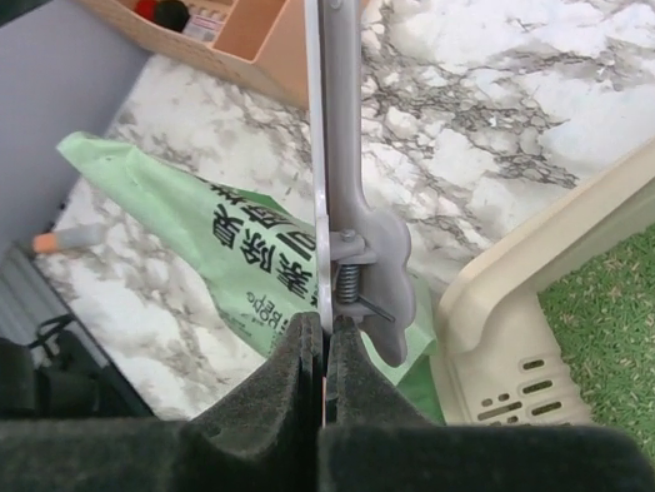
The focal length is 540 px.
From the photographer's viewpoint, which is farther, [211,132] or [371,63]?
[211,132]

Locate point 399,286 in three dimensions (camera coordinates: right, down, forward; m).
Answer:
(0.021, 0.012, 0.155)

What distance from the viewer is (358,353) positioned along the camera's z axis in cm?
11.0

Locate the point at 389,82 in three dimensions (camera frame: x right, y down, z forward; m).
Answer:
(0.058, -0.152, 0.506)

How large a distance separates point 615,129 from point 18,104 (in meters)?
0.666

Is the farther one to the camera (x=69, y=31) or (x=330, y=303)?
(x=69, y=31)

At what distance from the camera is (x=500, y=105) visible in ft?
1.447

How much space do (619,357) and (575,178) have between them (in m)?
0.137

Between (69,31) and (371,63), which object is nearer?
(371,63)

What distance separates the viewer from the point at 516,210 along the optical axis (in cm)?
41.1

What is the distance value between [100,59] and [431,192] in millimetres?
507

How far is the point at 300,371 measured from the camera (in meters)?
0.101

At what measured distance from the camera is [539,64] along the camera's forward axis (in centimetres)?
43.3

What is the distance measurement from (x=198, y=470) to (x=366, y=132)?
48.3cm

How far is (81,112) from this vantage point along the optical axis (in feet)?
2.421

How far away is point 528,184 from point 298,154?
22.7 cm

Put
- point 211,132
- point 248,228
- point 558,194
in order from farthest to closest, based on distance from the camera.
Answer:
point 211,132 → point 558,194 → point 248,228

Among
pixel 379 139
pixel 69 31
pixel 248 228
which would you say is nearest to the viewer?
pixel 248 228

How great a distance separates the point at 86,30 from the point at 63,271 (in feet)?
0.991

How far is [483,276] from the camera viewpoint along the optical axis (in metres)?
0.317

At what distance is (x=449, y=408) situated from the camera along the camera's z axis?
0.316 meters

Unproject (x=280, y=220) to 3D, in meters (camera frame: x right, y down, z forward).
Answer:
(-0.027, -0.014, 0.314)

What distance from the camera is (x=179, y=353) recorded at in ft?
1.814
